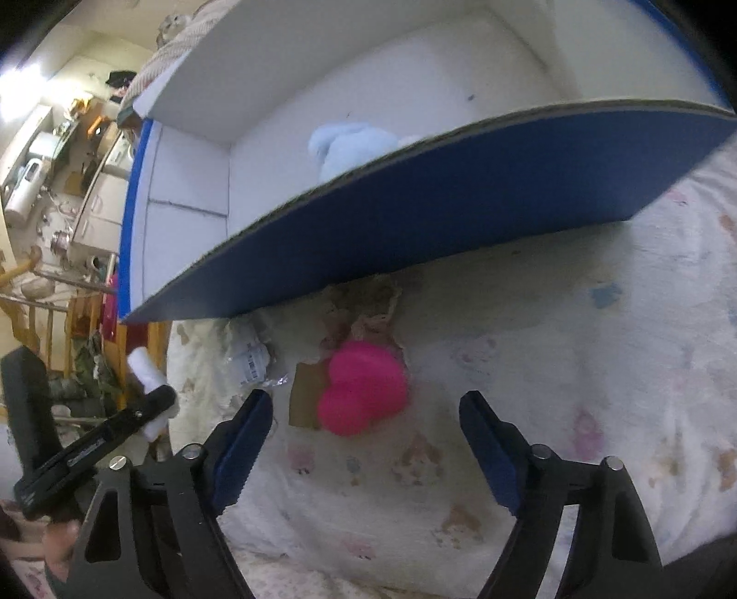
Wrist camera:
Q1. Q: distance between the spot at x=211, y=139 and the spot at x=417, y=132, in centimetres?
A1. 25.3 centimeters

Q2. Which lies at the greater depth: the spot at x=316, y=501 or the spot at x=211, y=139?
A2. the spot at x=211, y=139

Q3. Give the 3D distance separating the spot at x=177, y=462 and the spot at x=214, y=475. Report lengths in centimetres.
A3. 1.4 centimeters

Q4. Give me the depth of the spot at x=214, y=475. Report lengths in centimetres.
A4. 6.4 centimeters

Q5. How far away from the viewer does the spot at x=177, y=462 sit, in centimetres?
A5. 6.4 centimeters

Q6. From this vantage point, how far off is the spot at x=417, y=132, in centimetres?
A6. 15.5 centimeters

